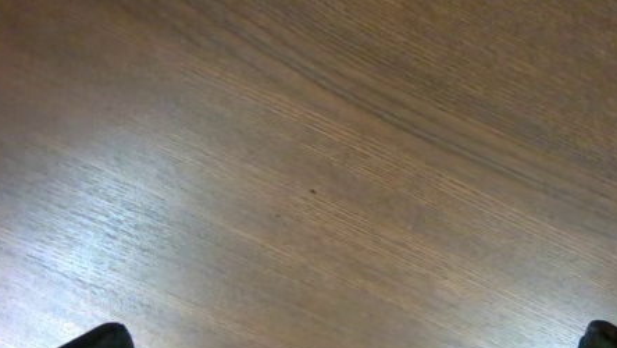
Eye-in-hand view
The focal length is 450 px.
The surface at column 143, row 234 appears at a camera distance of 32.0 cm.
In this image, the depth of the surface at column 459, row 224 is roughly 26.2 cm.
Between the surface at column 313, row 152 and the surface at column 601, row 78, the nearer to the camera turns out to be the surface at column 601, row 78.
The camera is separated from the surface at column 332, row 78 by 25.4 cm.
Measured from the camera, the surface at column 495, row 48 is 22.7 cm away.
